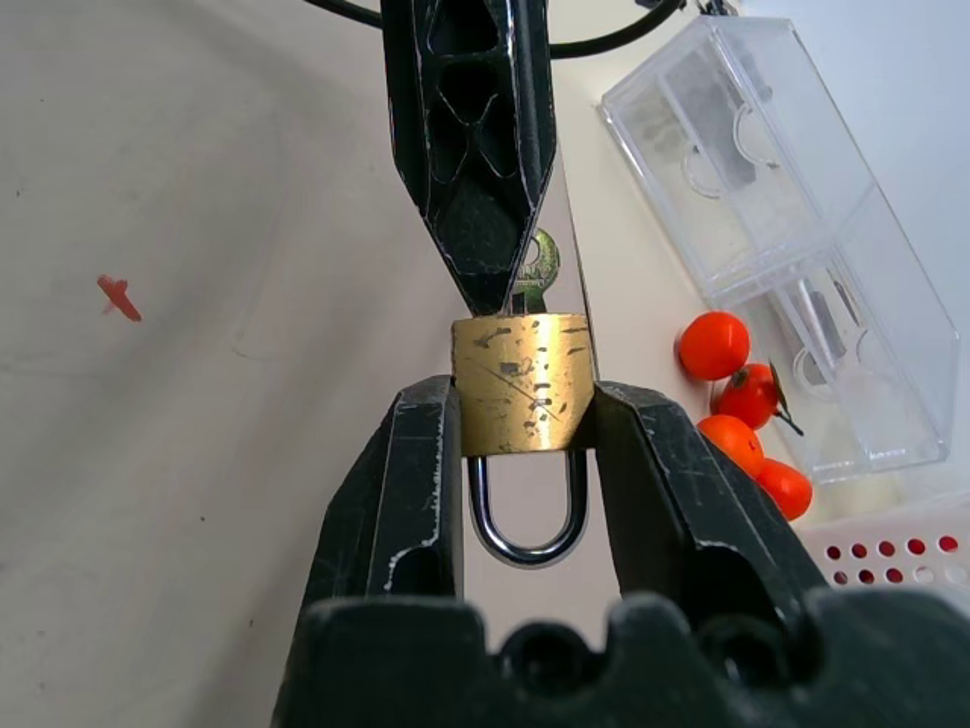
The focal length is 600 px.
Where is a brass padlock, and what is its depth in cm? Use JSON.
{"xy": [523, 367], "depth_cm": 9.8}
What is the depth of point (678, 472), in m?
0.069
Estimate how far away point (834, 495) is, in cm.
44.1
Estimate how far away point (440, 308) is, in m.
0.250
